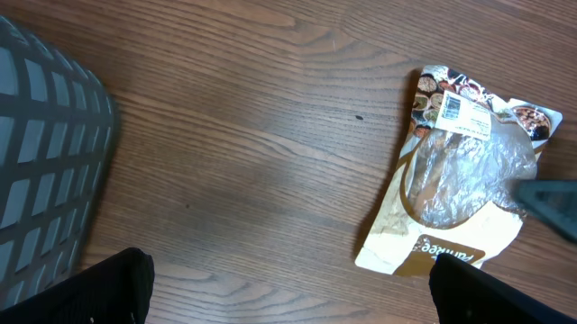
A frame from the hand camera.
1. How far away along the pointing direction is the packet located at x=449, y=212 from the gripper fingertips in metres? Digits only.
0.160
2. Along the approach direction, how far is the small barcode past the fingertips in metres? Digits only.
0.212
3. Does the packet appear on the right-hand side relative to the gripper? Return a boolean.
True
4. Left/right offset of the small barcode with respect to the end effector in metres?
0.161 right
